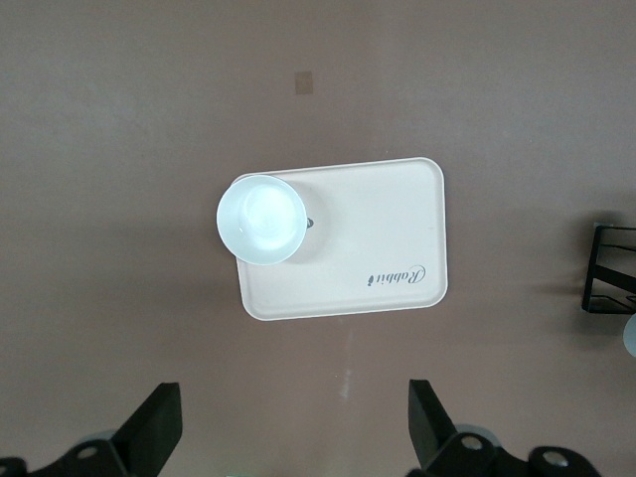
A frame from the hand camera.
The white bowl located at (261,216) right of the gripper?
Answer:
No.
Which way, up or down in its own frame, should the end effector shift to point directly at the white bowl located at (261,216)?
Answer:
Up.
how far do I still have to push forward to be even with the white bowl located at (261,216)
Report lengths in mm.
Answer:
Around 383 mm.
